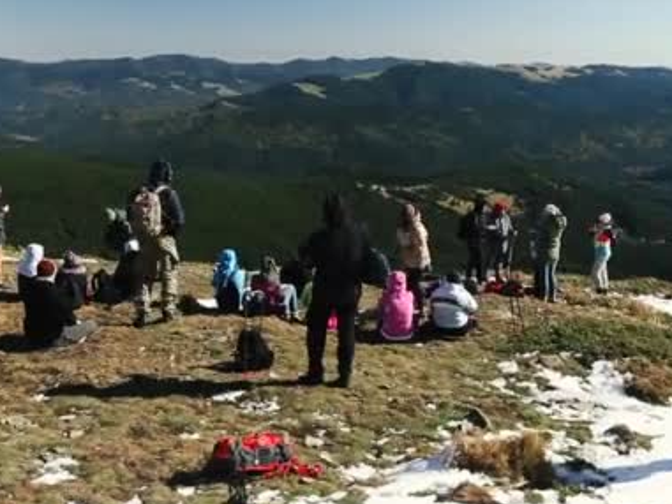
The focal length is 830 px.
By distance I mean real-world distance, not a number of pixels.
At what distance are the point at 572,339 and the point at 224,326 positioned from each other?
721 centimetres

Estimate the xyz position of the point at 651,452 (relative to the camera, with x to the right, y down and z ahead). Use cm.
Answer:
(447, 284, 1175)

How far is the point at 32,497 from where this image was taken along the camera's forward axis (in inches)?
347

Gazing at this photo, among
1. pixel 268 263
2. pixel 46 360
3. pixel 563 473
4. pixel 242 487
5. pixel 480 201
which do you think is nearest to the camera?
pixel 242 487

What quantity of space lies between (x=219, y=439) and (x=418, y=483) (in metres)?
2.63

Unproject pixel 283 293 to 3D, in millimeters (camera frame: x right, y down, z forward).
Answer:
(-1150, 902, 18189)

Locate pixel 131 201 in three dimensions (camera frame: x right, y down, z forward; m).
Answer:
(-3.89, -0.96, 15.93)

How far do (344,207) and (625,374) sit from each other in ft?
22.2

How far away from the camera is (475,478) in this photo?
10.1 meters

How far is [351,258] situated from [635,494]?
5.08 m

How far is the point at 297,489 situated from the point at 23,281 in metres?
8.17

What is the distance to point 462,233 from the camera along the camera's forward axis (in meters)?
22.4

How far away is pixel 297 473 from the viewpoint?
986 centimetres

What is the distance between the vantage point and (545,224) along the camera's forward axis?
71.3ft

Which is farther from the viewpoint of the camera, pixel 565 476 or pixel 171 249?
pixel 171 249

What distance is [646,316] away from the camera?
878 inches

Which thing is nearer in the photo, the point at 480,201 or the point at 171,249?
the point at 171,249

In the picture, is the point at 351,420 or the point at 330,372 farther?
the point at 330,372

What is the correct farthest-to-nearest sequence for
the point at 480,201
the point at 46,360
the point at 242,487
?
1. the point at 480,201
2. the point at 46,360
3. the point at 242,487

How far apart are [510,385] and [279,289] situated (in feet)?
18.9

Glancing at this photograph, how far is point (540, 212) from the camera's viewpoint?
22181mm

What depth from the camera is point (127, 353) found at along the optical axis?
48.5ft

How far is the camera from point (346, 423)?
39.1 feet
